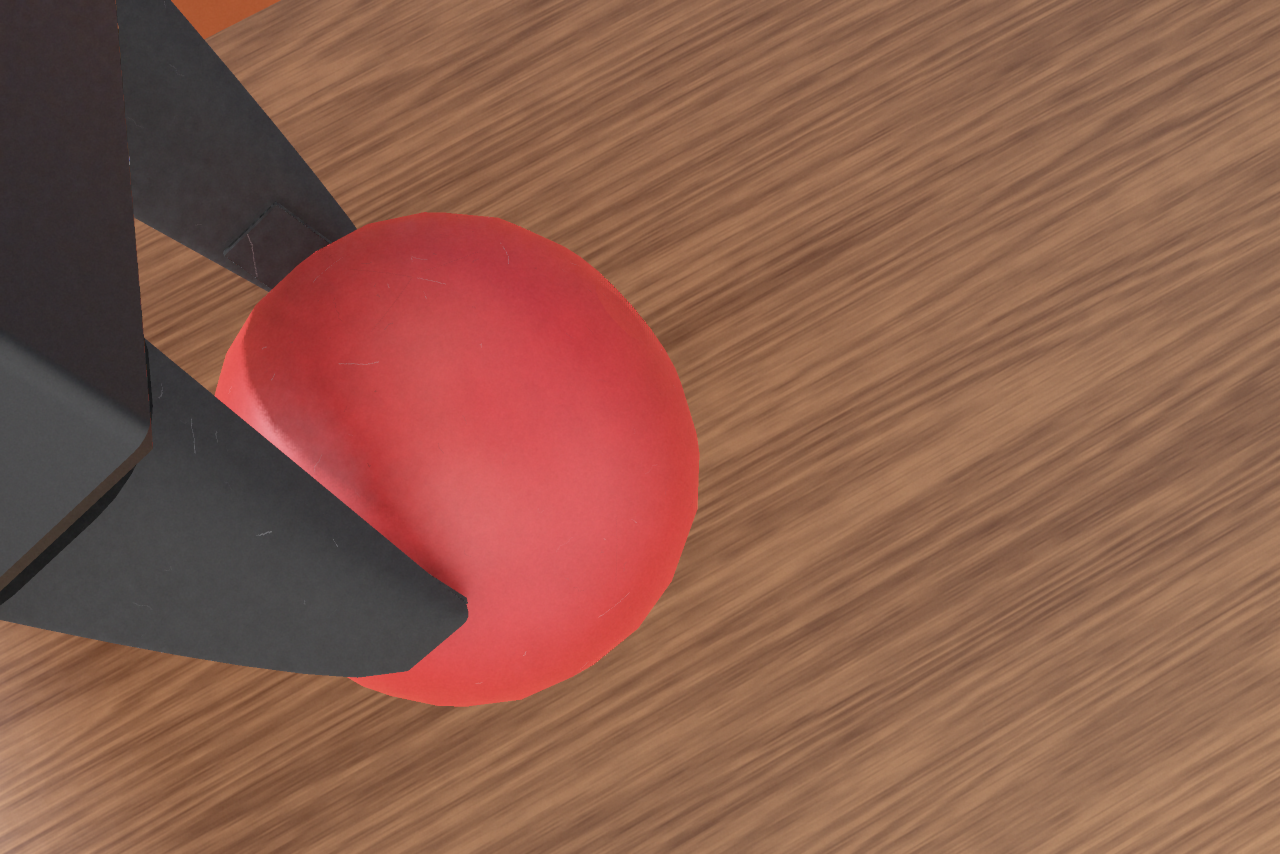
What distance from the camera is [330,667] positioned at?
0.28 meters

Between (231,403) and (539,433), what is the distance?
46mm

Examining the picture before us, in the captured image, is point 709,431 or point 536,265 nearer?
point 536,265

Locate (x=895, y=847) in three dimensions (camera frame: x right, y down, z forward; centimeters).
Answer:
(13.3, 21.9, 115.1)

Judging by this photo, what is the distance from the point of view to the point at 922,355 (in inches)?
48.76

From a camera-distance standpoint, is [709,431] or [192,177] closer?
[192,177]

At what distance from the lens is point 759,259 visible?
1260 millimetres

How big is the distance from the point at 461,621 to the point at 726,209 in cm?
99.0

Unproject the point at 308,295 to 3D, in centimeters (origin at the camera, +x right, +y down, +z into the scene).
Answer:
(-4.7, -1.9, 31.2)

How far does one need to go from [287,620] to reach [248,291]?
40.01 inches

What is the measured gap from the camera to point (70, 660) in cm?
119.6

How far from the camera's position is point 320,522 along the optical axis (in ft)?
0.88

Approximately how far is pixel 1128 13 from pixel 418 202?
433mm

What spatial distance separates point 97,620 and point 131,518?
0.057 ft

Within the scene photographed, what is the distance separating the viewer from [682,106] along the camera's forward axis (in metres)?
1.29

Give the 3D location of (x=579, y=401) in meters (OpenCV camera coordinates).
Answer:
(-0.008, -0.004, 0.303)

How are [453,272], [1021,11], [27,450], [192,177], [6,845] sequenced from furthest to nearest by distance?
[1021,11] → [6,845] → [192,177] → [453,272] → [27,450]

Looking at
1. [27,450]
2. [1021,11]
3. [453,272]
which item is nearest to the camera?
[27,450]

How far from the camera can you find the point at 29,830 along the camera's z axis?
1.17 meters

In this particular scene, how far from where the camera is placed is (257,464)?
0.26 metres

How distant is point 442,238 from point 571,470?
0.04 metres

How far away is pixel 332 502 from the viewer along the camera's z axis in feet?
0.90
